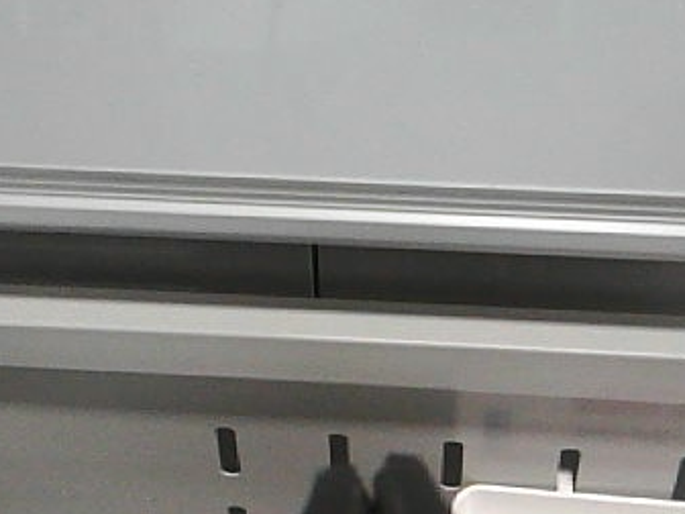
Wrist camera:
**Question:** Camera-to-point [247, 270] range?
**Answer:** 33.7 centimetres.

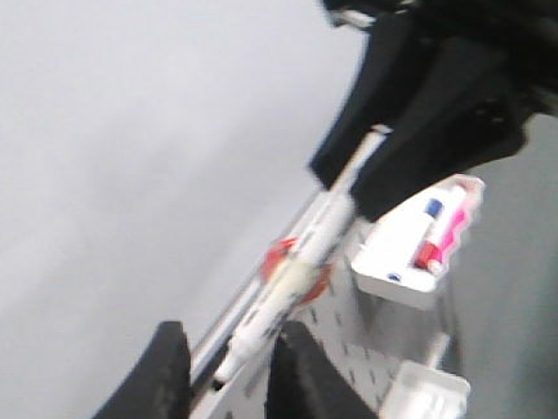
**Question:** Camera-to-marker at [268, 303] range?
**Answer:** 24.8 centimetres.

